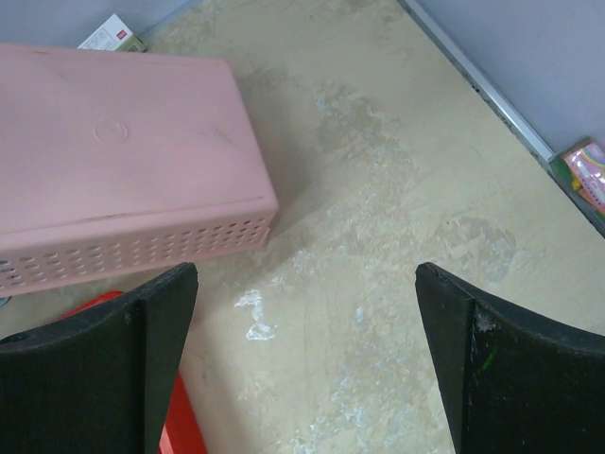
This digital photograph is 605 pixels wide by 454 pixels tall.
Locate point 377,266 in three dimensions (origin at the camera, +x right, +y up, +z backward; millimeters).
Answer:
(74, -37, -402)

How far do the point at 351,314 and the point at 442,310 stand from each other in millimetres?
286

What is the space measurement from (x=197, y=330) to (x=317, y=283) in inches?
5.93

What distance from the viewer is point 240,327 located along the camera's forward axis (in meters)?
0.419

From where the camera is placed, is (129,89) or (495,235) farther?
(495,235)

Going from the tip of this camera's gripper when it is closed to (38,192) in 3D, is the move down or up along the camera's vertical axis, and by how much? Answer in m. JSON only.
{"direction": "up", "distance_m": 0.045}

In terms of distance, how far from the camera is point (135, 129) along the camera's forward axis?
327 mm

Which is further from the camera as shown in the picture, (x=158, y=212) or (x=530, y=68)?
(x=530, y=68)

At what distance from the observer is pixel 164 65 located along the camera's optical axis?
0.367m

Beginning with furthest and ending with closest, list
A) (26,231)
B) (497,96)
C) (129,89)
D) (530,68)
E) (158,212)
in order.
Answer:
(497,96) → (530,68) → (129,89) → (158,212) → (26,231)

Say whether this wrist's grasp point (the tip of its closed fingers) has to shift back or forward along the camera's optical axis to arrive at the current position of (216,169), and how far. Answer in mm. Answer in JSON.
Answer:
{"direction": "forward", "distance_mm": 195}

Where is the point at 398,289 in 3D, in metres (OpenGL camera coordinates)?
(0.095, -0.061, -0.393)

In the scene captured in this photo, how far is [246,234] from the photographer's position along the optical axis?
1.250ft

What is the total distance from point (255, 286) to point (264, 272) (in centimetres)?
1.8

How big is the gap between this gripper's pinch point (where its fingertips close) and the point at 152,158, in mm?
234

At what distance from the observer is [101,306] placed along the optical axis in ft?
0.330

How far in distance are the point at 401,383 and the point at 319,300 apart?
11.8 centimetres

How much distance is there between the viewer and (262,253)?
0.432 m

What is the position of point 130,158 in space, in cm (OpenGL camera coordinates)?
(-15.2, 6.3, -31.5)

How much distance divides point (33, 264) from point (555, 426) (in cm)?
33.5

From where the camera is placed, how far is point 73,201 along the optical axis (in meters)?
0.283

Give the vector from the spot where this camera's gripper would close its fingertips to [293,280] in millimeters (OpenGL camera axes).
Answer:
(-16, -38, -268)

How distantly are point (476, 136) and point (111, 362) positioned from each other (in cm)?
42.1

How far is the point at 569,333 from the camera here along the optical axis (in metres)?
0.077

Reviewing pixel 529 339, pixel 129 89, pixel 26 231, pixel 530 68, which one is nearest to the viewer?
pixel 529 339

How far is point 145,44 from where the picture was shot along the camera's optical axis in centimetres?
53.3

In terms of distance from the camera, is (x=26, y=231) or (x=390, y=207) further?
(x=390, y=207)
